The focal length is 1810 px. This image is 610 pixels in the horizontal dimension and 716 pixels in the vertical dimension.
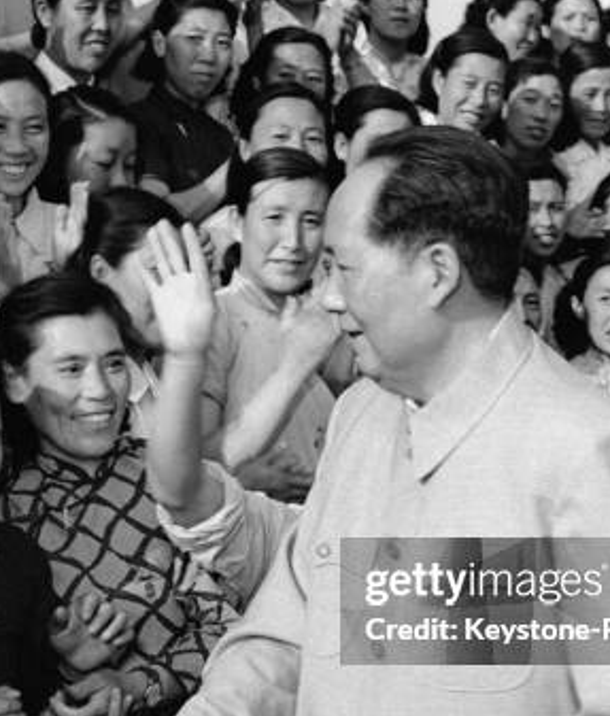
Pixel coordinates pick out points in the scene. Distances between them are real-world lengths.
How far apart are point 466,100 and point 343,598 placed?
347cm

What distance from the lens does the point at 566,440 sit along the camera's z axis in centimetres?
164

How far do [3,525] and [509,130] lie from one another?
3283mm

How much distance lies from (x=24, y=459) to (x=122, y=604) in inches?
10.7

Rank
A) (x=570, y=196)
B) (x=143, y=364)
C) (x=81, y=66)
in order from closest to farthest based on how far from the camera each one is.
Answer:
(x=143, y=364)
(x=81, y=66)
(x=570, y=196)

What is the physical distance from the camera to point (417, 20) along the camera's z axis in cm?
560

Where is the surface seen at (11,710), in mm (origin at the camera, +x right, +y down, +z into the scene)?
(-363, 436, 2233)

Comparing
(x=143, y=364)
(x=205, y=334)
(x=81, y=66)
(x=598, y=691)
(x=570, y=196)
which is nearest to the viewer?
(x=598, y=691)

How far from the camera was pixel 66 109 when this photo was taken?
12.6 ft

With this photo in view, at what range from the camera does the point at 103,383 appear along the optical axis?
8.70ft

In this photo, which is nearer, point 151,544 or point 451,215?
point 451,215

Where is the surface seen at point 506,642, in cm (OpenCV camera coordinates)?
(19, 26, 166)

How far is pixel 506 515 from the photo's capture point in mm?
1676

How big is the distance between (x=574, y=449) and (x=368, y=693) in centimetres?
32

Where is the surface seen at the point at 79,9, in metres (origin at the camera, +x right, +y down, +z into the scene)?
(-0.51, -0.80, 4.15)

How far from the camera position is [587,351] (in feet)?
15.7

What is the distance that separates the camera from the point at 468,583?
1.68 metres

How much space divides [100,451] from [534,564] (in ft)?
3.68

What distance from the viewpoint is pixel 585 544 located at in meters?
1.60

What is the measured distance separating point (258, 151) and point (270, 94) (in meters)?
0.50

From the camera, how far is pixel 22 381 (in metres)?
2.67

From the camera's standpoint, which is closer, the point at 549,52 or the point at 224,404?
the point at 224,404
